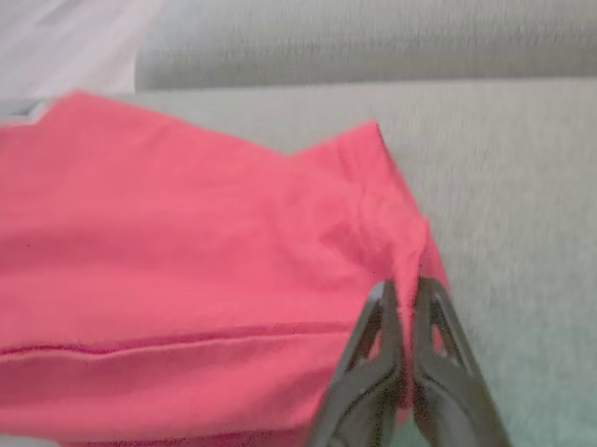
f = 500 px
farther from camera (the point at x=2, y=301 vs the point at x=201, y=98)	the point at x=201, y=98
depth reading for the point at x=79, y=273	17.1 centimetres
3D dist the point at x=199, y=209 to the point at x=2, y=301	6.2 centimetres
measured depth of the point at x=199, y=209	18.1 centimetres
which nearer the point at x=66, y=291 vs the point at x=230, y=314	the point at x=230, y=314
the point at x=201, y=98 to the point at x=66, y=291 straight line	18.9 centimetres
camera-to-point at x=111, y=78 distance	131.8 centimetres
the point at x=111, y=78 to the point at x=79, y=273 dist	125.5 centimetres
